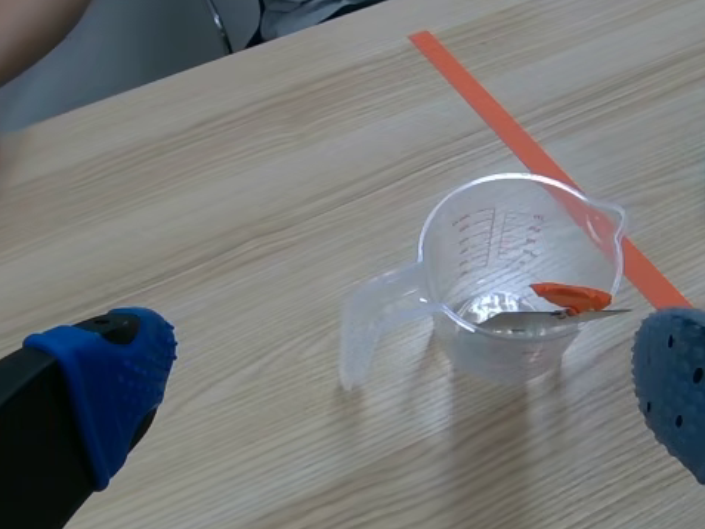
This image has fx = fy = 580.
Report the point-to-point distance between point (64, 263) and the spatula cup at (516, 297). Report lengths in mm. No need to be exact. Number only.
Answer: 307
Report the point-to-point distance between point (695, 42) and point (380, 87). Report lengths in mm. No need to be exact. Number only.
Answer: 264
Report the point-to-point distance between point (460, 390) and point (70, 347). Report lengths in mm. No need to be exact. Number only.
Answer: 268
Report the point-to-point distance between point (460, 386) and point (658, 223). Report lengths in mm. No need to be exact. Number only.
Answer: 178
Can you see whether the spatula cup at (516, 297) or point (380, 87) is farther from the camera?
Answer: point (380, 87)
